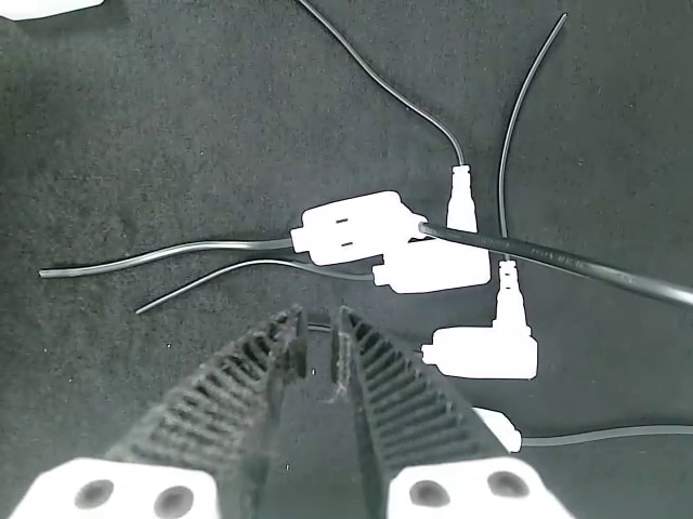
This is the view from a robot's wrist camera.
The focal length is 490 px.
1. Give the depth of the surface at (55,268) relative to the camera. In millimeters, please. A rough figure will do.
That's 265mm.
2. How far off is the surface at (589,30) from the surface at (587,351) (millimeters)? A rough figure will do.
They're about 185mm apart.
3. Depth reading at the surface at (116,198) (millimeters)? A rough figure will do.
Roughly 261mm from the viewpoint.
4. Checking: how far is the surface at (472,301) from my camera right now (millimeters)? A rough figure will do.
I'd estimate 285mm.
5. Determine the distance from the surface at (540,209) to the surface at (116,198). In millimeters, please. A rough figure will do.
Around 234mm.
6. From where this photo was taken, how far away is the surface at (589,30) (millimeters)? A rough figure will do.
266mm.
